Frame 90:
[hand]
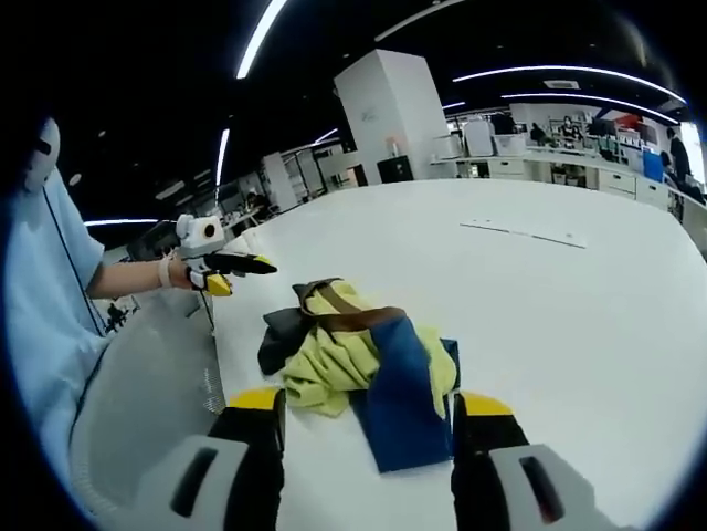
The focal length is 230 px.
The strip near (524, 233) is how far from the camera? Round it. ~39 centimetres
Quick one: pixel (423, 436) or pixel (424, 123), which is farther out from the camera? Pixel (424, 123)
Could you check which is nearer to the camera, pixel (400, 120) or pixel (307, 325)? Pixel (307, 325)
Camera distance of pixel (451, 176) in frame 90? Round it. ~279 centimetres
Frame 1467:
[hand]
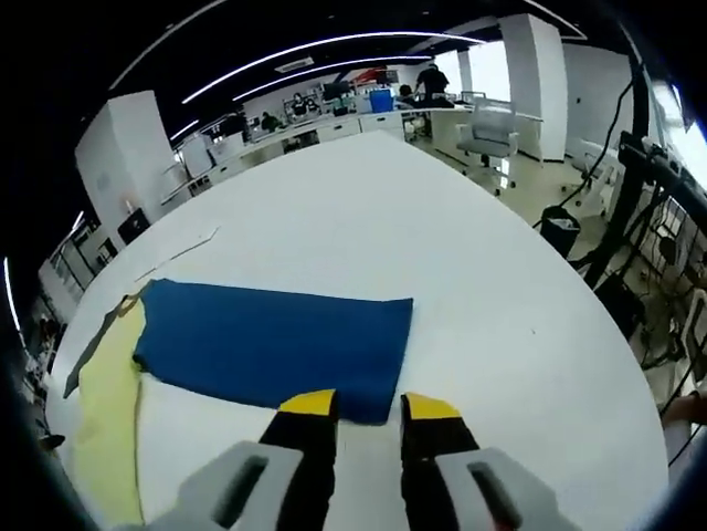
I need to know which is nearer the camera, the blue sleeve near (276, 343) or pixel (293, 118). The blue sleeve near (276, 343)
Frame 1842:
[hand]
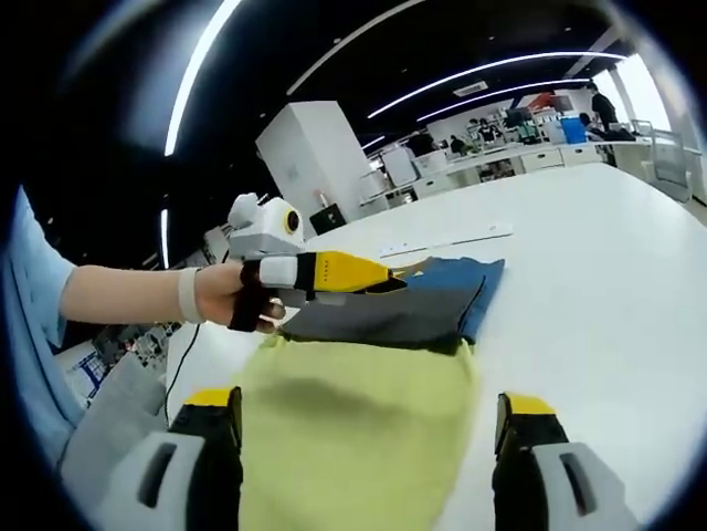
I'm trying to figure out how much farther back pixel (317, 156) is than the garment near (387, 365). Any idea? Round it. ~234 centimetres
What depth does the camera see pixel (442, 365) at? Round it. ~18 centimetres
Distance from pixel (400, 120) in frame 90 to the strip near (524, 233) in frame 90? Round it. ~268 centimetres
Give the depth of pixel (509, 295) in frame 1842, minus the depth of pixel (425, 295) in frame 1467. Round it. 3 centimetres
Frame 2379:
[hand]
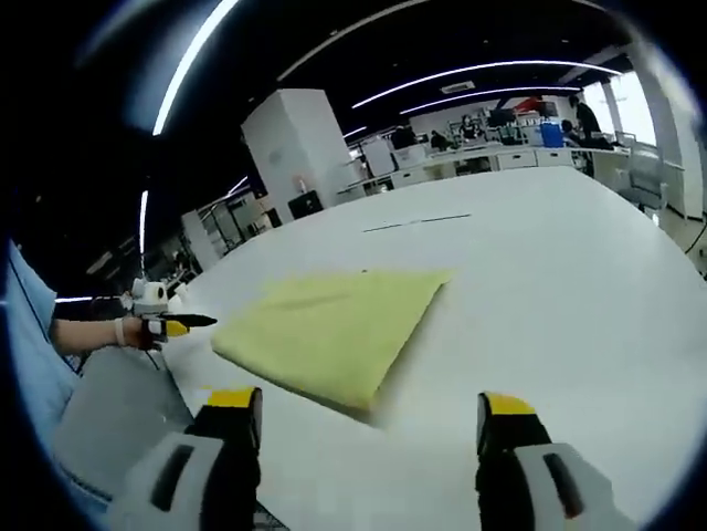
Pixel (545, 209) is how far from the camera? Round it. ~36 centimetres
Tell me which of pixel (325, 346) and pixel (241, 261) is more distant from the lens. Pixel (241, 261)
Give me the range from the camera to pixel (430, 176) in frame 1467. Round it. ~36 centimetres
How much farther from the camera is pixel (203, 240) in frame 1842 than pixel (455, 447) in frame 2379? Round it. 468 centimetres
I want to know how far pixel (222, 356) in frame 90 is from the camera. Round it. ~32 centimetres
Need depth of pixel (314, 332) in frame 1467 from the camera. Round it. ~18 centimetres
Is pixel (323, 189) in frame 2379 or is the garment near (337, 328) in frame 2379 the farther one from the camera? Pixel (323, 189) in frame 2379
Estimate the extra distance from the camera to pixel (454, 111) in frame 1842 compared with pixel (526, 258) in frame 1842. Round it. ~441 centimetres
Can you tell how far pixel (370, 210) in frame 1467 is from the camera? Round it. ~31 centimetres
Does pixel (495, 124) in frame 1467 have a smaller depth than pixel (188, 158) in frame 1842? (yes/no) Yes
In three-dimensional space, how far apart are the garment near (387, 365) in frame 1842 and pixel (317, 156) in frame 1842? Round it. ~295 centimetres
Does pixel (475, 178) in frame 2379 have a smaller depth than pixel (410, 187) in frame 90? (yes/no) Yes
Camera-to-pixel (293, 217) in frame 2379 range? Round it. ~318 centimetres
